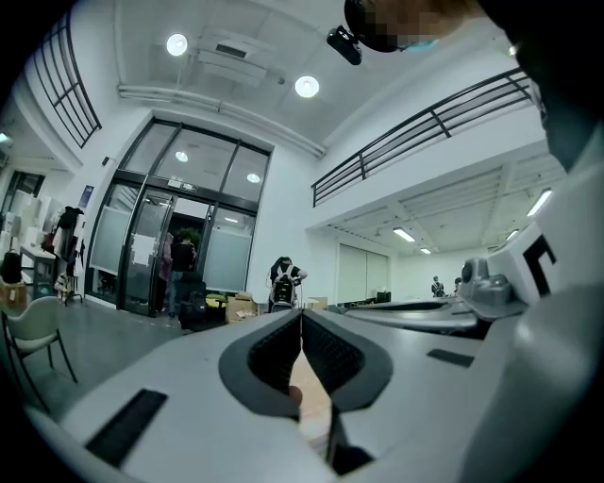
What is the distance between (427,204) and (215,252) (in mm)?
4134

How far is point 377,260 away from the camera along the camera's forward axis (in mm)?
5124

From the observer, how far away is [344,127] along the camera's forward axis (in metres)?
2.956

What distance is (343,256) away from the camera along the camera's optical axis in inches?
159.37

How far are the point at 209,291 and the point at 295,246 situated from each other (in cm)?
200.9

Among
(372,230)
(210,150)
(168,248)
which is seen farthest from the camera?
(372,230)

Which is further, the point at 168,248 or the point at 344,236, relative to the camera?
the point at 344,236

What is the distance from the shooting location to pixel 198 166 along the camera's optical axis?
2498 mm

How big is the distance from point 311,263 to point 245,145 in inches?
135.95

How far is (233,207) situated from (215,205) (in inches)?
14.54

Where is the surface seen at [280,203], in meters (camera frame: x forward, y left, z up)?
(3.160, 0.468, 0.860)

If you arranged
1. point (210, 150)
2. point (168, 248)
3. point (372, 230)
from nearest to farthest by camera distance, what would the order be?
point (168, 248)
point (210, 150)
point (372, 230)

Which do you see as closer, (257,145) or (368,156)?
(368,156)

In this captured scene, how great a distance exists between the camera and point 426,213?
2.361m

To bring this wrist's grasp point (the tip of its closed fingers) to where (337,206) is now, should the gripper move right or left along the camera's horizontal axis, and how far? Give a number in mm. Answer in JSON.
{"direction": "right", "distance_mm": 661}

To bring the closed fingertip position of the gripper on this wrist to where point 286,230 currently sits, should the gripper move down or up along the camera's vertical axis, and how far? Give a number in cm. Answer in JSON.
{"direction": "up", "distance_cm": 28.2}

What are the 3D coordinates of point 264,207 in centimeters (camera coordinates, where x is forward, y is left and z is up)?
(294.6, 78.2, 72.6)

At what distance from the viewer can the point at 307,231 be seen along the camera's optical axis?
340.7 cm

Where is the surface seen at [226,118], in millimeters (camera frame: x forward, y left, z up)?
(2574, 1800, 2978)

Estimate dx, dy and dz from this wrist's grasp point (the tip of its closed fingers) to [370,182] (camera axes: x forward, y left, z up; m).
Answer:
(1.913, -1.080, 0.976)

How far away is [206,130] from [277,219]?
2.932 meters

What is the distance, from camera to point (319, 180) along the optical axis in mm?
3399

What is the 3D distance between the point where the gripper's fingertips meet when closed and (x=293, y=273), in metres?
2.013

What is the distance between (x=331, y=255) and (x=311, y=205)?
141.4 centimetres

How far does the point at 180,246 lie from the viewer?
215.5 centimetres

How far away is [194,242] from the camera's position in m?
2.337

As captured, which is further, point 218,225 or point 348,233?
point 348,233
